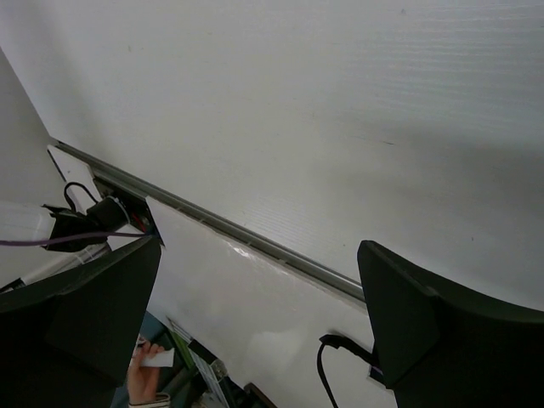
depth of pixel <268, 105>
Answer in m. 0.282
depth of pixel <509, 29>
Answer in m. 0.159
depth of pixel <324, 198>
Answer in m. 0.301
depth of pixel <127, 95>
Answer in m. 0.423
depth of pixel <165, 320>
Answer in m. 1.043
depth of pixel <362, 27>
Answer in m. 0.200
